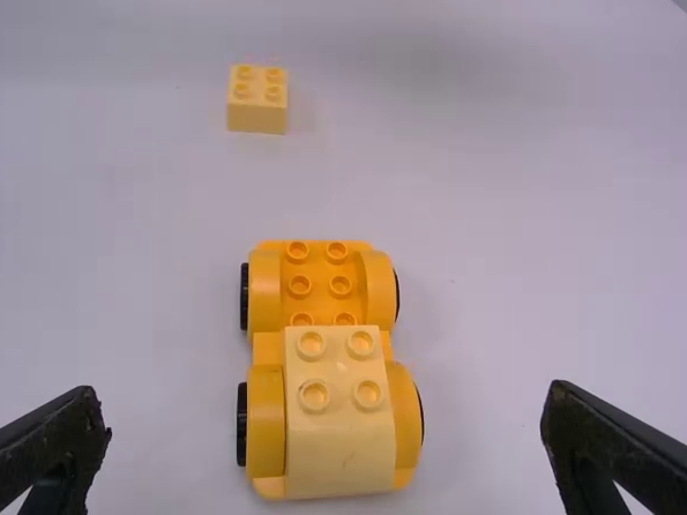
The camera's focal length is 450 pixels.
1. Suppose the loose block @ (x=256, y=101) and the pale yellow block @ (x=340, y=424) traded spots. Would the loose block @ (x=256, y=101) then be farther from the camera than the pale yellow block @ (x=340, y=424)?
no
2. Suppose a lens blur is added that grows stronger with distance from the camera. Which of the pale yellow block @ (x=340, y=424) or the loose block @ (x=256, y=101) would be more blurred?
the loose block
